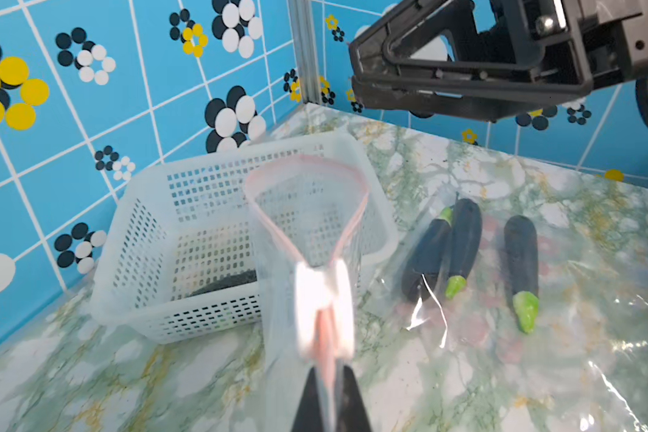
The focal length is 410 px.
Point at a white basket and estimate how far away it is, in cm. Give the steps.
Pixel: (179, 242)
Edges: (215, 153), (257, 319)
Size in pixels = √((257 - 215)² + (319 - 153)²) = 171 px
True size ≈ 25.2 cm
Distance from the camera = focal length × true size / size in pixels = 410 × 25.2 / 171 = 60.4 cm
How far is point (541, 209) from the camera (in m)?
0.644
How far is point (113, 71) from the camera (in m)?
0.615
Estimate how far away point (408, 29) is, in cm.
15.9
